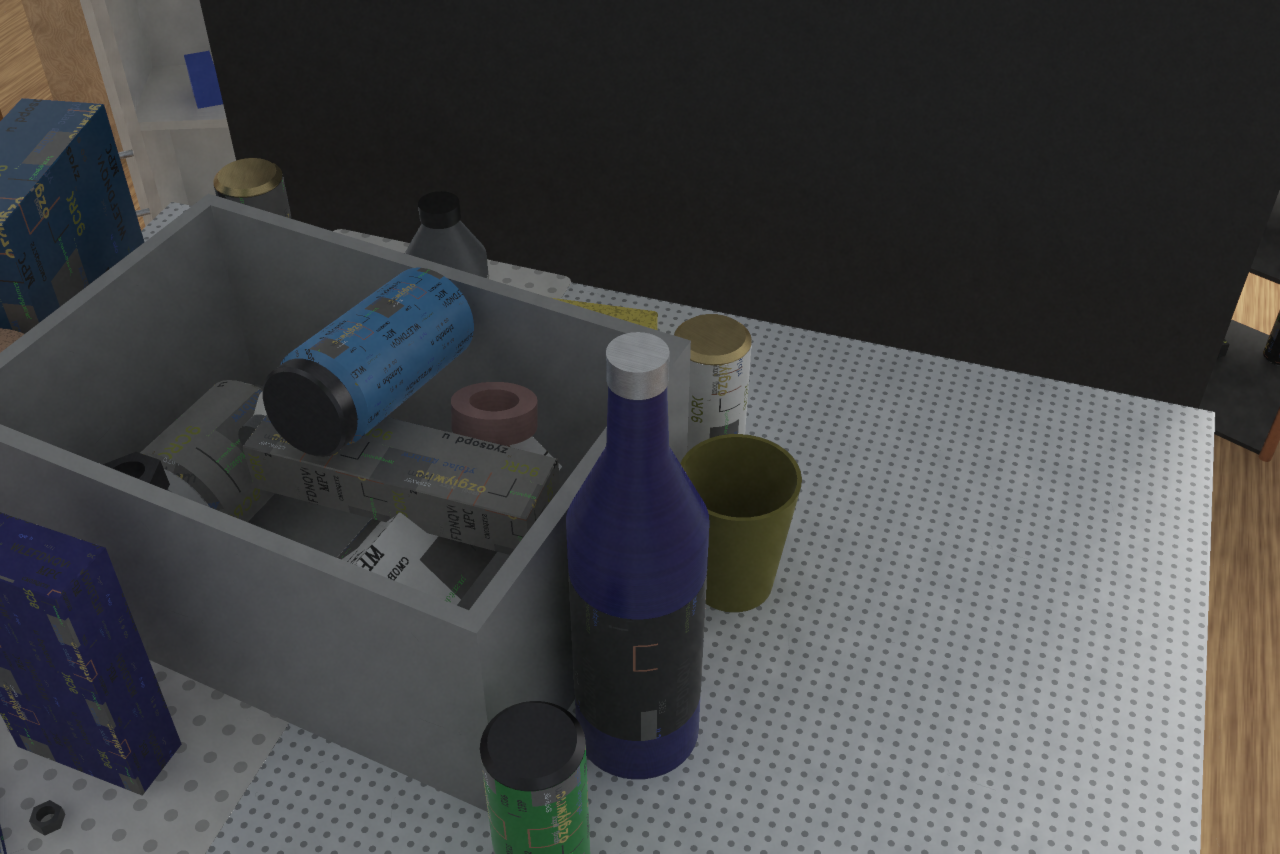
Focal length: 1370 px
Input: How far is the nut at <45, 811> from me, looking through this camera? Measure in mm.
Output: The photo places the nut at <45, 811> at a depth of 803 mm.
Input: From the camera's point of view, which is nearer: the cup at <742, 492> or point <204, 108>?
Output: Looking at the cup at <742, 492> and point <204, 108>, what sits nearer the lens is the cup at <742, 492>.
Input: How far from the box at <415, 480> is the cup at <742, 492>? Measure in mm.
Output: From the cup at <742, 492> to the box at <415, 480> it is 229 mm.
Input: how far is it the nut at <45, 811> to the jar at <367, 362>
Measure in mm.
Output: A string stretched from the nut at <45, 811> to the jar at <367, 362> would measure 323 mm.
Input: The box at <415, 480> — depth? Measure in mm.
Output: The box at <415, 480> is at a depth of 820 mm.
Input: What is the distance between the camera and the jar at <367, 362>? Measure in mm.
Output: The jar at <367, 362> has a depth from the camera of 815 mm.
Input: How far is point <600, 393> from where the picture was taken? Measure in mm.
Output: Point <600, 393> sits 913 mm from the camera.
